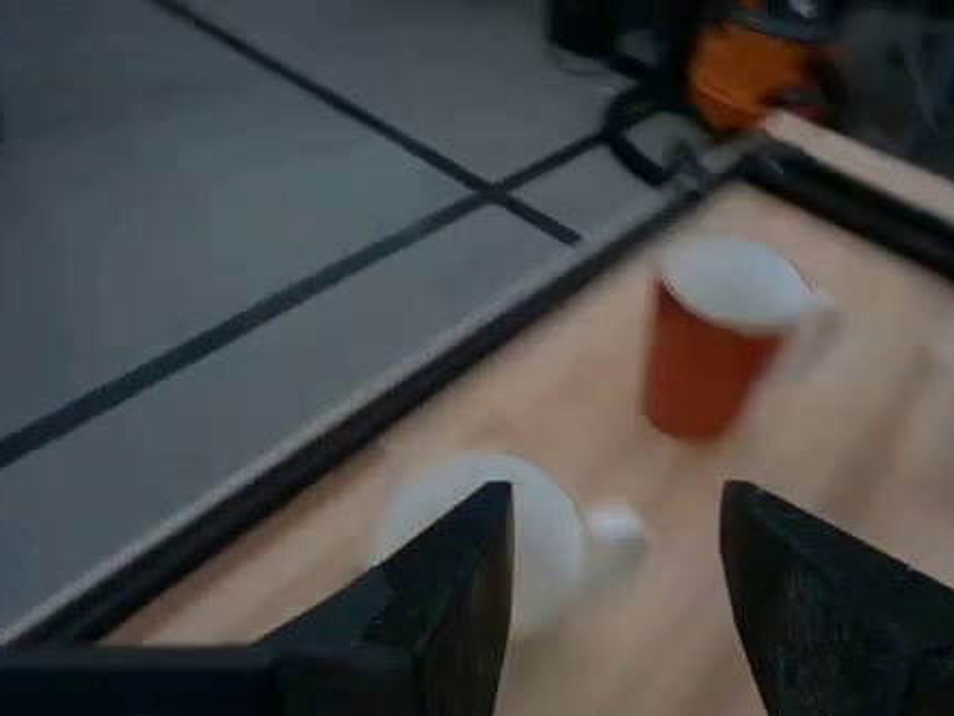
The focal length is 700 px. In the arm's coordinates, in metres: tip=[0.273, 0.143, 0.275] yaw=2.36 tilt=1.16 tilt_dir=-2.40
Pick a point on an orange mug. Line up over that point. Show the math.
Orange mug: at (738, 303)
Spot straight below the gripper: below the picture
Gap right in the picture ≈ 0.111 m
Gap up in the picture ≈ 0.275 m
Picture right, in the arm's axes = (cos(yaw), sin(yaw)) = (cos(2.36), sin(2.36)) = (-0.710, 0.704)
Picture up, in the arm's axes = (-sin(yaw), cos(yaw)) = (-0.704, -0.710)
Move = gap right × picture right + gap up × picture up = 0.111 × (-0.710, 0.704) + 0.275 × (-0.704, -0.710) = (-0.272, -0.117) m
Target = tip + move = (0.273, 0.143) + (-0.272, -0.117) = (0.001, 0.026) m
Length of the move = √((-0.272)² + (-0.117)²) = 0.296 m
Lined up before the move (within 0.02 m)? 0.296 ≥ 0.02, so no
